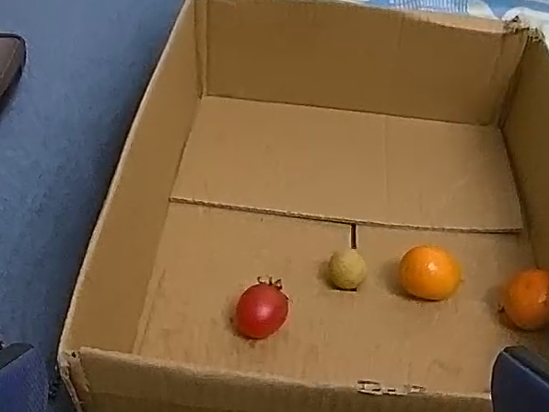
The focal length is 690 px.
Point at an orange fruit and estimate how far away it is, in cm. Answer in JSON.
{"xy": [428, 270], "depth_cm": 43.0}
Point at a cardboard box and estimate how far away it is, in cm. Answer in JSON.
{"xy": [295, 129], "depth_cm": 56.9}
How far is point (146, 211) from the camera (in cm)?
43.1
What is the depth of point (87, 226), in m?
0.415
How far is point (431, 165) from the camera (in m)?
0.546
